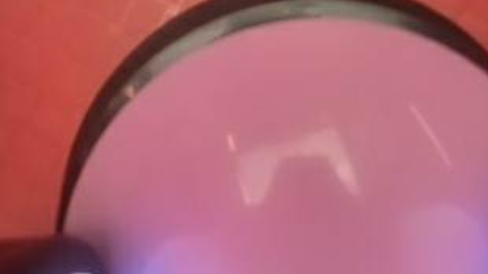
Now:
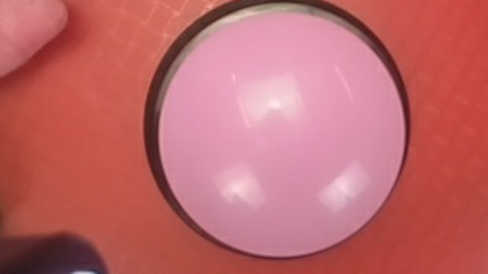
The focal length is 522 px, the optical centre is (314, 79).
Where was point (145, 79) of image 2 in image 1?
[66, 150]
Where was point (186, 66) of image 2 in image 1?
[107, 153]
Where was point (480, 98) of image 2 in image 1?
out of view
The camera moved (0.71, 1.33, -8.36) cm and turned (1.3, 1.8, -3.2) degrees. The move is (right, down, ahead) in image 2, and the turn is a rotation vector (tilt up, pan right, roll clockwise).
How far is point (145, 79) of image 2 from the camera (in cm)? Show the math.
Same point in image 1: (66, 150)
Lens distortion: small
Corrected for the turn = (66, 150) rotated by (-1.3, -1.8, 3.2) degrees = (41, 149)
Parallax in x = 41 - 145 = -104 px
Pixels from centre = 41 - 314 = -273 px
Depth = (focal length * move right - pixels from centre * move ahead) / parallax = (522 * 0.71 - (-273) * (-8.36)) / (-104) = (370.62 - 2282.28) / (-104) = -1911.66 / (-104) = 18.4 cm
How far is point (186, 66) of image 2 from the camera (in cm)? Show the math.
Same point in image 1: (107, 153)
Lens distortion: small
Corrected for the turn = (107, 153) rotated by (-1.3, -1.8, 3.2) degrees = (83, 154)
Parallax in x = 83 - 186 = -103 px
Pixels from centre = 83 - 314 = -231 px
Depth = (focal length * move right - pixels from centre * move ahead) / parallax = (522 * 0.71 - (-231) * (-8.36)) / (-103) = (370.62 - 1931.16) / (-103) = -1560.54 / (-103) = 15.2 cm
